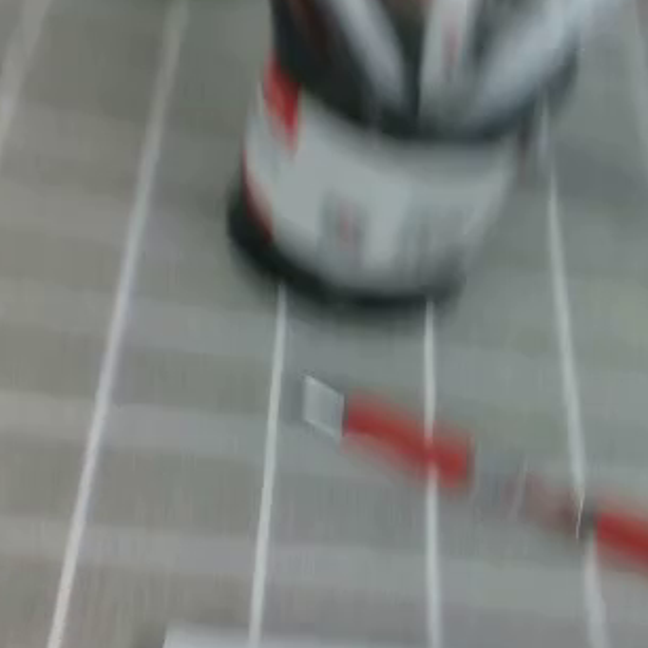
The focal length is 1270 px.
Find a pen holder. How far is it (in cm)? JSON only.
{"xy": [368, 203], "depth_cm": 37.0}
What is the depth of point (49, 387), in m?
0.36
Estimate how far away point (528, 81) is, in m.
0.35
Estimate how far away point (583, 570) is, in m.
0.38
